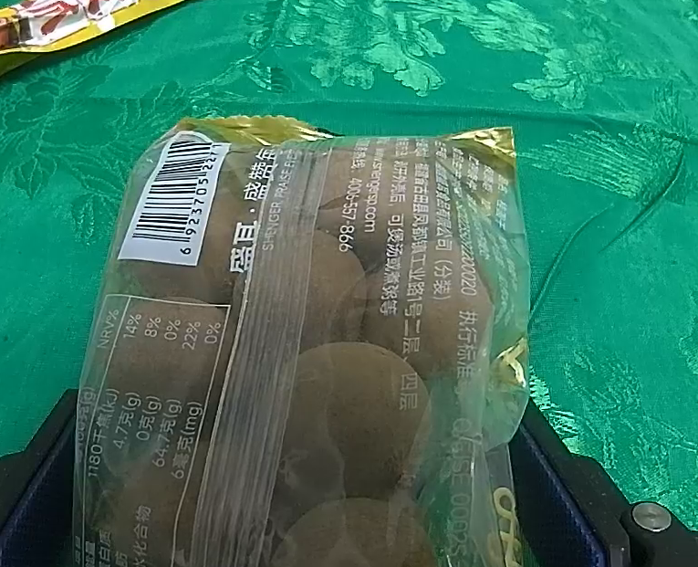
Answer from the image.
[request] So which is further, the green cloth at <572, 101> or the point at <671, 481>?
[reply] green cloth at <572, 101>
[request] Determine the additional camera distance of the point at <379, 24> over the point at <569, 270>. (in millimetres)
[reply] 66
[request] Estimate the distance from the camera to the point at <65, 153>. (in millimetres)
[reply] 163
[request] How far is the point at <325, 306> from where the picture was taken, in millimetres?
[reply] 83
[request] depth from camera for the point at <695, 470>
(in millimetres)
[reply] 118
